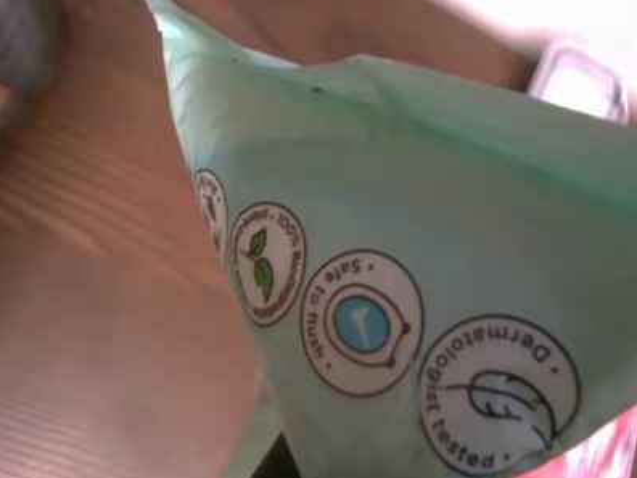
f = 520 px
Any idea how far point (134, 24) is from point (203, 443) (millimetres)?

341 millimetres

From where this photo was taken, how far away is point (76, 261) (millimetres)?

407 millimetres

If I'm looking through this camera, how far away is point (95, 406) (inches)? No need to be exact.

16 inches

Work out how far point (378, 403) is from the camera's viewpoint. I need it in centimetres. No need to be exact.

7 centimetres

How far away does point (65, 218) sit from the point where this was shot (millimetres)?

410 millimetres

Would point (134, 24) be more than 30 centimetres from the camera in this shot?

yes

